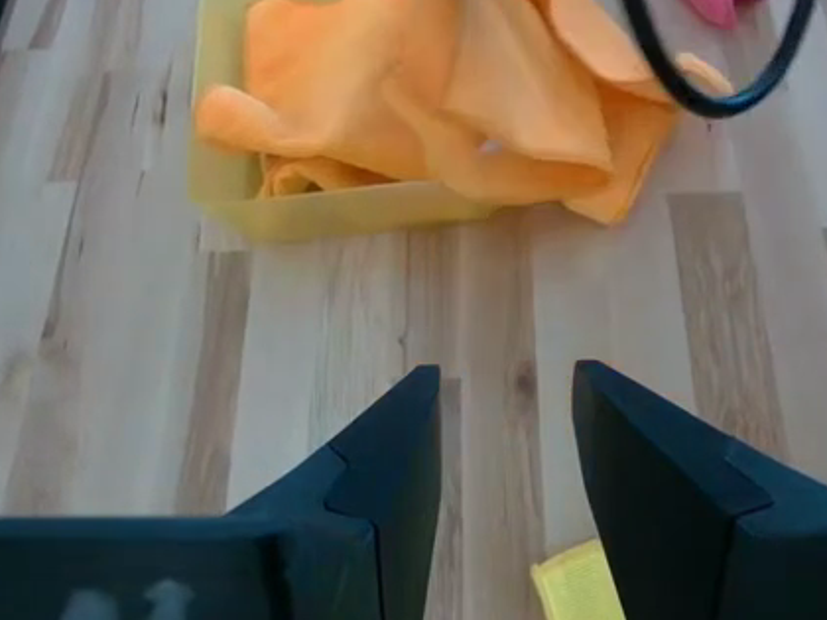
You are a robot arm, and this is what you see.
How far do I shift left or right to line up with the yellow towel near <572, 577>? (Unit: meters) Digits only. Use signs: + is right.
0.053
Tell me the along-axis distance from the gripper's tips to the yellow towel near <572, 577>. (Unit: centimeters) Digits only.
15.4
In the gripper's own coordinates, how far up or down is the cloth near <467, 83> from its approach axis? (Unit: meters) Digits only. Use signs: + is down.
-0.039
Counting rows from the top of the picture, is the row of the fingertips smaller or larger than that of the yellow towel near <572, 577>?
smaller
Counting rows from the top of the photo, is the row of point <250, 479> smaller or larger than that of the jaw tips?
larger
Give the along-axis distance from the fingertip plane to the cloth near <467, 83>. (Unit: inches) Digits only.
9.0
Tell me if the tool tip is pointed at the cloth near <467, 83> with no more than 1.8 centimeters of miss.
no
